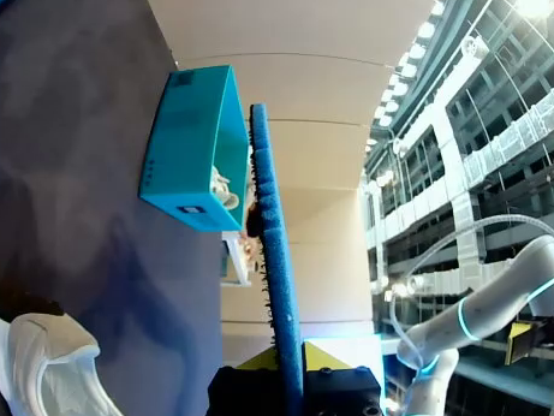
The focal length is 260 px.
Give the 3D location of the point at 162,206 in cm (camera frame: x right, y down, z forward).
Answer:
(-22.9, -0.9, 47.5)

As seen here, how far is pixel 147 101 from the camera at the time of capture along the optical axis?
1.342 feet

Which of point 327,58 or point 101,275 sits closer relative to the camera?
point 101,275

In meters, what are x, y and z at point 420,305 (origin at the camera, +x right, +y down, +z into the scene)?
(3.996, 2.640, 5.899)

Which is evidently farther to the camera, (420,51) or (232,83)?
(420,51)

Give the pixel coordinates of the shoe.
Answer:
[47, 394]

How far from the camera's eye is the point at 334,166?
275.6 cm

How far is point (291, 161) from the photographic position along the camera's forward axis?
9.012 ft

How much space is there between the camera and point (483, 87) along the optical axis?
385.4 centimetres

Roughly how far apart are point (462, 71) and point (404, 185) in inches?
153.59

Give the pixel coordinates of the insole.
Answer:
(274, 263)

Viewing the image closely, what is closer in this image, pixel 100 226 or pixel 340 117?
pixel 100 226

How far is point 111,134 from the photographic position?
31.6 centimetres

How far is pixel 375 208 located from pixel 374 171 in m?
1.274

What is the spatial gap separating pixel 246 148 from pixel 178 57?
1.549 meters

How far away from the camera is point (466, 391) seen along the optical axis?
3459 mm

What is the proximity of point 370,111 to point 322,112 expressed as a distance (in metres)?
0.455

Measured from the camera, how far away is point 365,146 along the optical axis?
253.8cm

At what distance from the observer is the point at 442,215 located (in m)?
5.523
